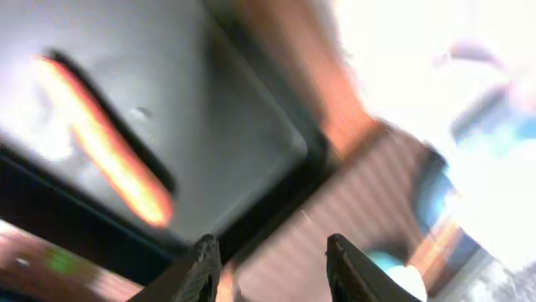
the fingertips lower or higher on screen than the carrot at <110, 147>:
lower
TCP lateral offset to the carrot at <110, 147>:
0.112 m left
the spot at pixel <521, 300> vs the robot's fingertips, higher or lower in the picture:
lower
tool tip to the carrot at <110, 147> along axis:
0.102 m
